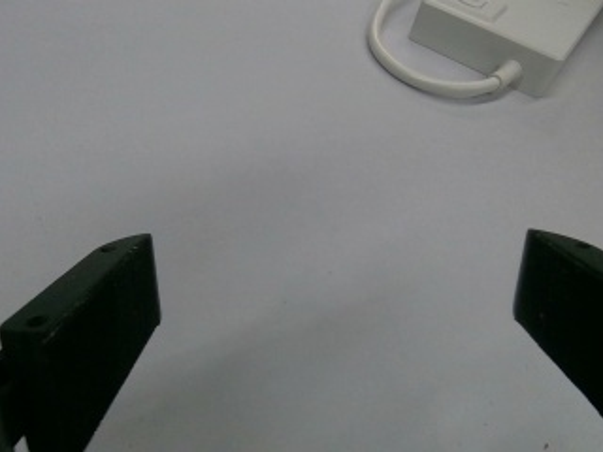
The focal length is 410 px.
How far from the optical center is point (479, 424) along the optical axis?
127mm

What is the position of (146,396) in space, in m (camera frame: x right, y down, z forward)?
(-0.046, 0.051, 0.120)

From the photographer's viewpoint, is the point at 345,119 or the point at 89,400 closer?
the point at 89,400

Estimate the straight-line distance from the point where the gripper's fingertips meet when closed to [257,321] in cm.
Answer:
4.2

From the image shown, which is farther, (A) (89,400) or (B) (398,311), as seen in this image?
(B) (398,311)

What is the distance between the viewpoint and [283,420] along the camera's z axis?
12.1 centimetres

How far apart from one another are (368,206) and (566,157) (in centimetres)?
11.5

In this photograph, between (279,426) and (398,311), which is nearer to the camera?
(279,426)

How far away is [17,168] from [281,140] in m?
0.112

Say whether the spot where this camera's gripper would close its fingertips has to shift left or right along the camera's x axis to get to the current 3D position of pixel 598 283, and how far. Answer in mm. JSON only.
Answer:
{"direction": "right", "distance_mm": 45}

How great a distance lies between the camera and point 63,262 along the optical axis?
0.468ft

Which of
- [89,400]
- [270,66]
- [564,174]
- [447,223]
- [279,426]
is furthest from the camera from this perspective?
[270,66]

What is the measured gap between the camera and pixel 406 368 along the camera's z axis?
5.31 inches

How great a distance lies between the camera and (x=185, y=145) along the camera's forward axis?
0.602 feet

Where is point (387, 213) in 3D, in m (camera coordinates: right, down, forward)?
(0.036, -0.005, 0.173)

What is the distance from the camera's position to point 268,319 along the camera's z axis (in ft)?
0.458

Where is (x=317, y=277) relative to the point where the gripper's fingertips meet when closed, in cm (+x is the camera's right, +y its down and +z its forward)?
(-0.2, 1.2, 3.8)

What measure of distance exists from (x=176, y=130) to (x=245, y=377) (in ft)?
0.384

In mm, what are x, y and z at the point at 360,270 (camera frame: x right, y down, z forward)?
(22, 17, 155)

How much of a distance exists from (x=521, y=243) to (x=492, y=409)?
7.3 centimetres

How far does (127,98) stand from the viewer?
0.197m

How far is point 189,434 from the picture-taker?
0.116 meters

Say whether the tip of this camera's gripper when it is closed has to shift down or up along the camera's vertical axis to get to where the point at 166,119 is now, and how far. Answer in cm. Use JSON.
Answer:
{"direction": "up", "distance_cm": 5.8}

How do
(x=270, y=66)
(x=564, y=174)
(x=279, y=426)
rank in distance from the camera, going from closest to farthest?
(x=279, y=426)
(x=564, y=174)
(x=270, y=66)

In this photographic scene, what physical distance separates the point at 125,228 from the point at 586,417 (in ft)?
0.562

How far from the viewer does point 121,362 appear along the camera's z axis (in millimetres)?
79

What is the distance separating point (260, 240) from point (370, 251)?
0.141 ft
